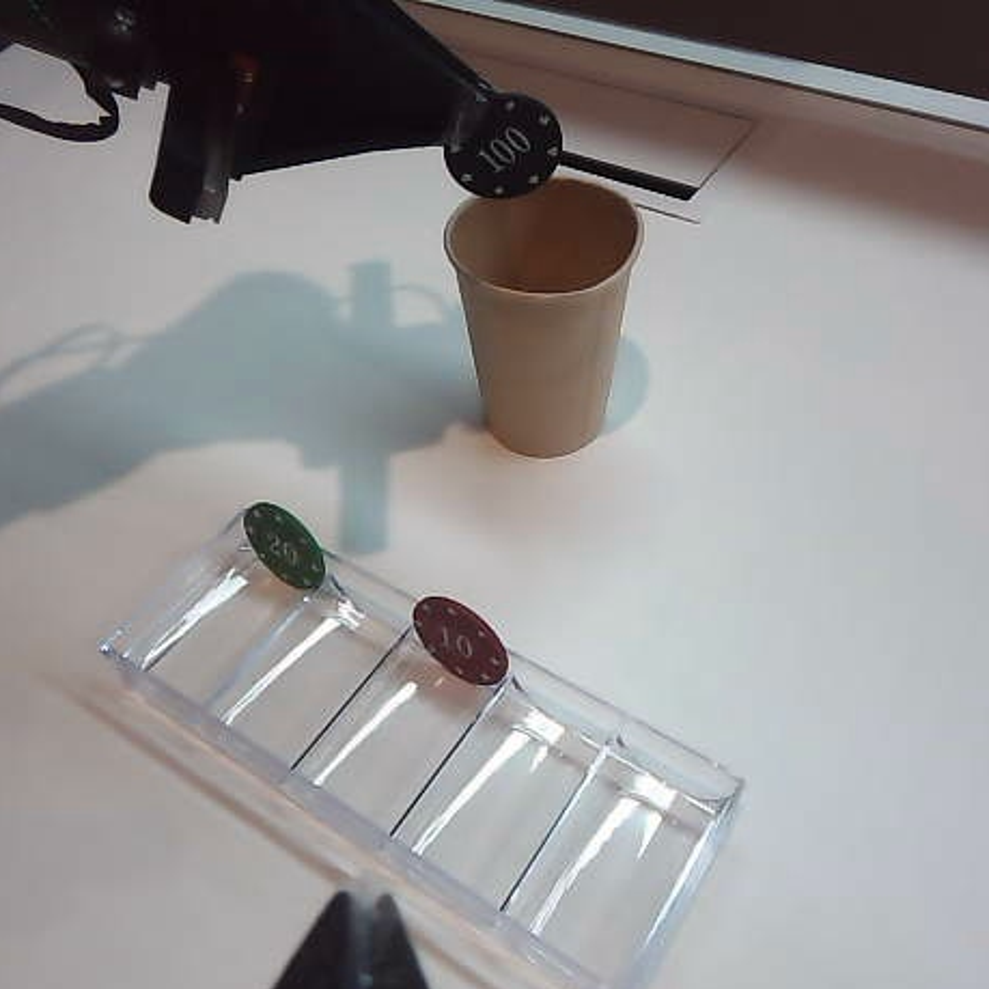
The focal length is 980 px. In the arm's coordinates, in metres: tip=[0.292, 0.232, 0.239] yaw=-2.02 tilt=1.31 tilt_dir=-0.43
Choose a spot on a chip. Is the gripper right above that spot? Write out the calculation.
Chip: at (505, 145)
Where the gripper would land: below the picture
Offset right in the picture ≈ 0.015 m
Offset up in the picture ≈ 0.265 m
Picture right, in the arm's axes = (cos(yaw), sin(yaw)) = (cos(-2.02), sin(-2.02)) = (-0.434, -0.901)
Picture up, in the arm's axes = (-sin(yaw), cos(yaw)) = (0.901, -0.434)
Move = offset right × picture right + offset up × picture up = 0.015 × (-0.434, -0.901) + 0.265 × (0.901, -0.434) = (0.232, -0.129) m
Goal = tip + move = (0.292, 0.232) + (0.232, -0.129) = (0.524, 0.103) m
Length of the move = √(0.232² + (-0.129)²) = 0.265 m
Lined up (within 0.02 m)? 0.265 ≥ 0.02, so no
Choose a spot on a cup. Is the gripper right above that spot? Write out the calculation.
Cup: at (546, 345)
Where the gripper would land: below the picture
Offset right in the picture ≈ 0.026 m
Offset up in the picture ≈ 0.254 m
Picture right, in the arm's axes = (cos(yaw), sin(yaw)) = (cos(-2.02), sin(-2.02)) = (-0.434, -0.901)
Picture up, in the arm's axes = (-sin(yaw), cos(yaw)) = (0.901, -0.434)
Move = offset right × picture right + offset up × picture up = 0.026 × (-0.434, -0.901) + 0.254 × (0.901, -0.434) = (0.218, -0.134) m
Goal = tip + move = (0.292, 0.232) + (0.218, -0.134) = (0.510, 0.098) m
Length of the move = √(0.218² + (-0.134)²) = 0.256 m
Lined up (within 0.02 m)? 0.256 ≥ 0.02, so no
